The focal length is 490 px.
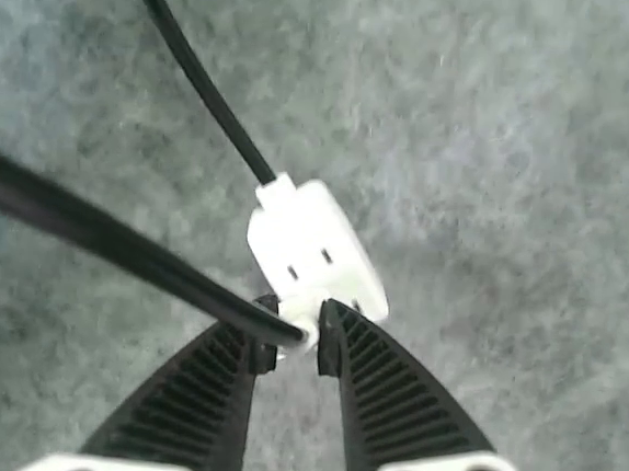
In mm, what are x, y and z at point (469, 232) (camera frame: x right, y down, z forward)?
(55, -1, 174)

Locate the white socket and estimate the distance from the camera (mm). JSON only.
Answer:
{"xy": [316, 243], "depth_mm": 156}

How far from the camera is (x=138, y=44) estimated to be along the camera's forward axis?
156 mm

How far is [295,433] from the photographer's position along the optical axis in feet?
0.643

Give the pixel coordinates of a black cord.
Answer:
(102, 234)

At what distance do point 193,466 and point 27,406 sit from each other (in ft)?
0.474

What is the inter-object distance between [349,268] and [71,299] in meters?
0.100

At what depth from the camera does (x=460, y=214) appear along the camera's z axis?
172 millimetres

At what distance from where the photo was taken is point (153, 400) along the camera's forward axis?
9.0 centimetres

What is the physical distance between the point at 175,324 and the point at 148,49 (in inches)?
3.70

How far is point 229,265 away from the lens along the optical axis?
17.6cm

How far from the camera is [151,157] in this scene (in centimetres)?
16.5

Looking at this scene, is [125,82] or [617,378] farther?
[617,378]

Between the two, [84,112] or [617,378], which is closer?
[84,112]

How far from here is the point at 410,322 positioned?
0.183m

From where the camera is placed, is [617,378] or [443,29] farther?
[617,378]

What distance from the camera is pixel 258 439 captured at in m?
0.196

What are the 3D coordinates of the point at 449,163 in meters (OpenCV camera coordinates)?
(0.046, -0.025, 0.167)

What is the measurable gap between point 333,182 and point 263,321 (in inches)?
2.82
